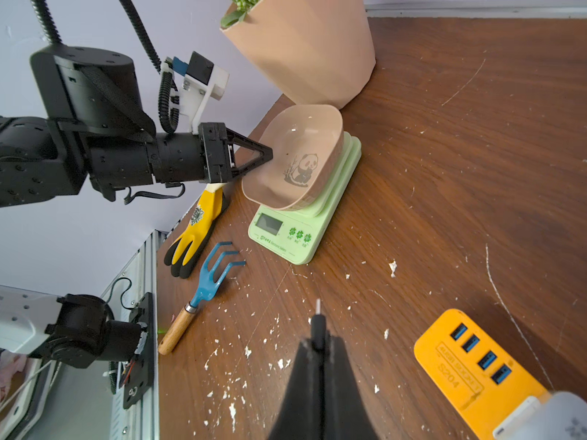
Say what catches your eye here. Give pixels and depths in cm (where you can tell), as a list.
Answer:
- white charger cube [561, 417]: 9.4 cm
- small black cable plug [318, 323]
- orange power strip [473, 366]: 15.4 cm

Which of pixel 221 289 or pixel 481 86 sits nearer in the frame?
pixel 481 86

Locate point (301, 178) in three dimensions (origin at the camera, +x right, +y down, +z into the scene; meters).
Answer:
(0.014, -0.057, 0.361)

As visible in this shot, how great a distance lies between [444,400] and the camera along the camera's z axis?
180mm

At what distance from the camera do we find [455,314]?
0.570ft

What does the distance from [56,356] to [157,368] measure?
0.464 ft

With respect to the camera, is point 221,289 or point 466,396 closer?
point 466,396

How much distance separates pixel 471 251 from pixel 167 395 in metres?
0.461

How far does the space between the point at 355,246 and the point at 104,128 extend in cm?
28.2

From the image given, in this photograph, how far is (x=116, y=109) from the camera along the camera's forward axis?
0.252 metres

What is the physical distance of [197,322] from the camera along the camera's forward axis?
43.1 cm

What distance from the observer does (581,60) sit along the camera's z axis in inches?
8.53

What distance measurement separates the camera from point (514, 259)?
18.7 centimetres

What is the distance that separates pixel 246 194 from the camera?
366mm

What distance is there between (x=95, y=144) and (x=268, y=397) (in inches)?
12.25

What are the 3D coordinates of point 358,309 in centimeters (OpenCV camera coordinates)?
(7.0, 8.8, 25.5)

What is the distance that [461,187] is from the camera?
0.239m
